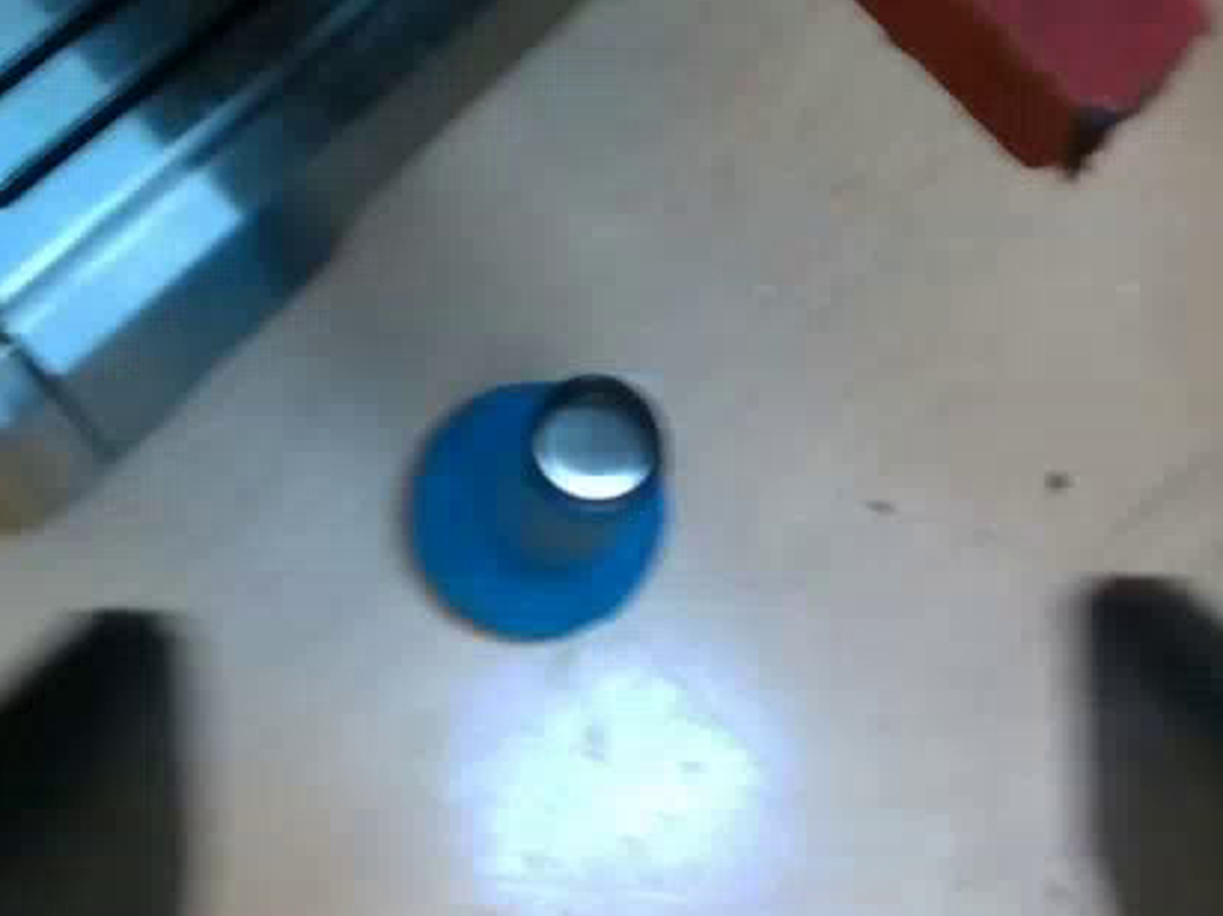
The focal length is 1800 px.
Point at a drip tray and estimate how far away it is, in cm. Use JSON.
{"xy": [63, 78], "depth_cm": 30.9}
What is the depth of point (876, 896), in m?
0.350
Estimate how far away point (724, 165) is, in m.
0.388
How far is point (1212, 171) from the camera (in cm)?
40.8
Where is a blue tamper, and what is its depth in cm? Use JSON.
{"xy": [540, 510], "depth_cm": 29.7}
